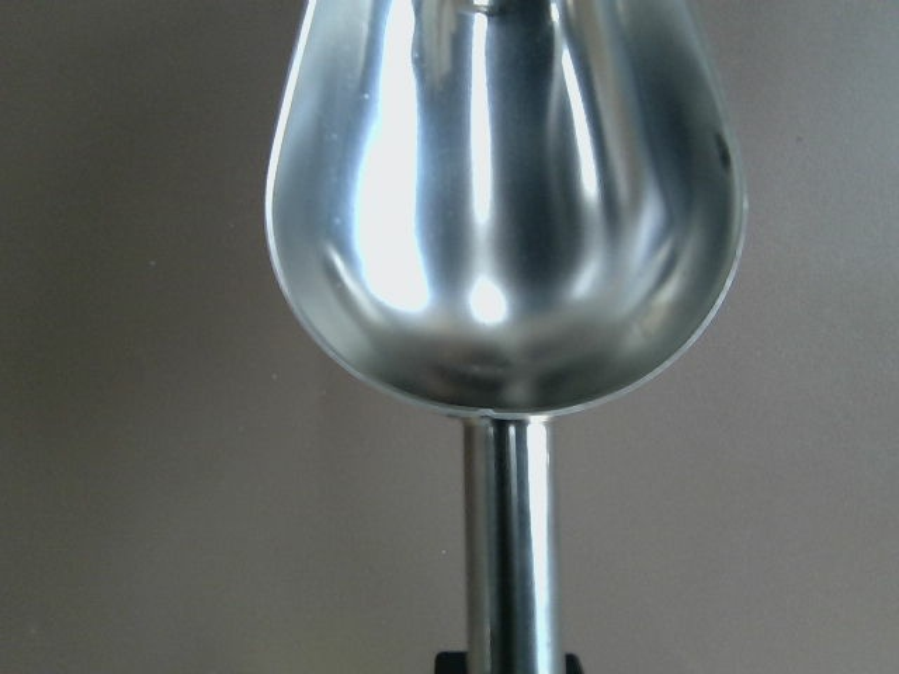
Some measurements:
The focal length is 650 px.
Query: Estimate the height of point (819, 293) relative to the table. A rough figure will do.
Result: 0mm.
